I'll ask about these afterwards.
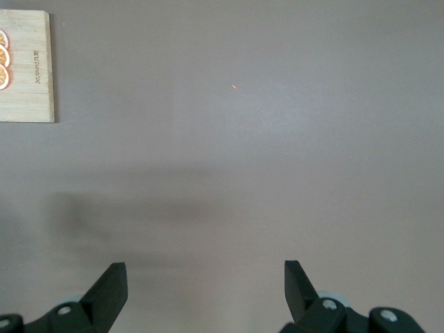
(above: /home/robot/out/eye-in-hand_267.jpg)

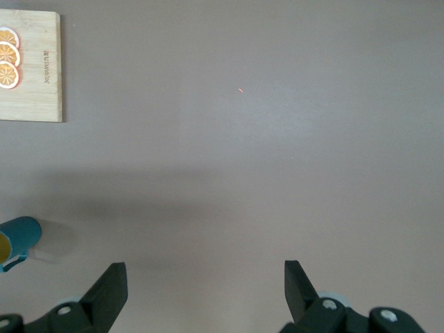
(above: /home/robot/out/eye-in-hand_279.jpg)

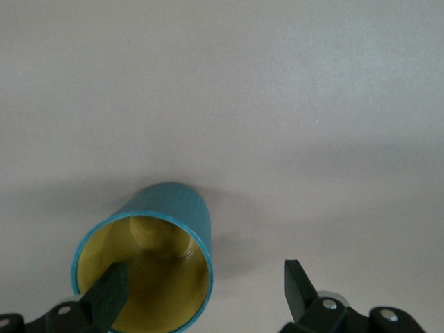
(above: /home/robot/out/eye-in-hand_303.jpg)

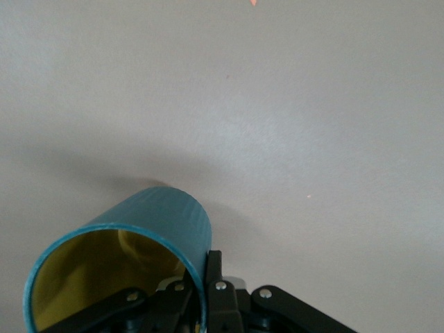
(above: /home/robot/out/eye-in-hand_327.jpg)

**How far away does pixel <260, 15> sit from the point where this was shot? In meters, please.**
0.246 m

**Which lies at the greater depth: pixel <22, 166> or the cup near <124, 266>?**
pixel <22, 166>

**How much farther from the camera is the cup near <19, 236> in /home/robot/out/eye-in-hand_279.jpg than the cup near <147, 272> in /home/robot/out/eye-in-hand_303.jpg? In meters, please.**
0.365 m

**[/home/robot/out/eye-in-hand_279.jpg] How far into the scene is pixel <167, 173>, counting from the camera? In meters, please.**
0.632 m

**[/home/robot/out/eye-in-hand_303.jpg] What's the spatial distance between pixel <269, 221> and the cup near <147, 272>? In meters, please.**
0.115 m

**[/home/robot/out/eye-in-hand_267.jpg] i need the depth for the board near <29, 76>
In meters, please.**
0.585 m

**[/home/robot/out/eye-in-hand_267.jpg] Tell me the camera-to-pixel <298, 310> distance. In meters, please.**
0.126 m

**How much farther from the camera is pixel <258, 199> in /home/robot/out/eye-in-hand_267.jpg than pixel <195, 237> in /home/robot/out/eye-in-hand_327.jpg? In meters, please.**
0.489 m

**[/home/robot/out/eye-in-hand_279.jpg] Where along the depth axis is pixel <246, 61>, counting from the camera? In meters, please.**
0.602 m

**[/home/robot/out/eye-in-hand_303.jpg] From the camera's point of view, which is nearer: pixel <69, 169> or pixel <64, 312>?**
pixel <64, 312>

